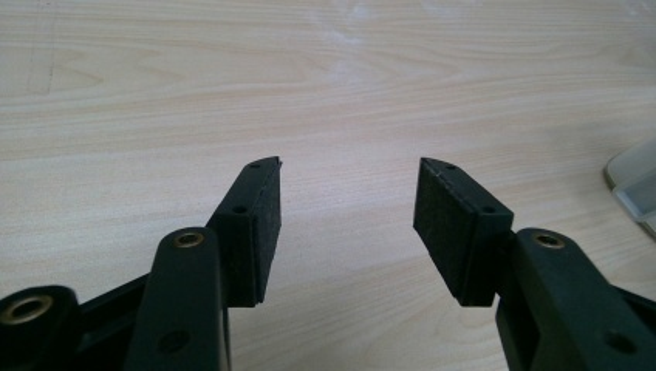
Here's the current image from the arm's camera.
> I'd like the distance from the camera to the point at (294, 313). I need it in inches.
5.6 in
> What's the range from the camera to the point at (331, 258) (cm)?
15.9 cm
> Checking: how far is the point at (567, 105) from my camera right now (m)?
0.272 m
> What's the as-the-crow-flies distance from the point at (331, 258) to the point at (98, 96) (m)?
0.149 m
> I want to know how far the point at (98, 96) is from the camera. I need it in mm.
176 mm
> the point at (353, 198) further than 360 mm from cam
nope
